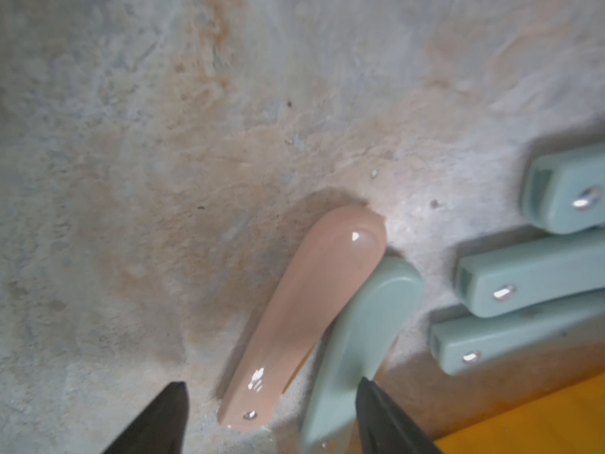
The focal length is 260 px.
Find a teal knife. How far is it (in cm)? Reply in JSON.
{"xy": [383, 305], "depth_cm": 8.2}
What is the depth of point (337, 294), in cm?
8.0
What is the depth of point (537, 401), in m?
0.113
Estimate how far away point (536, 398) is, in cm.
11.5
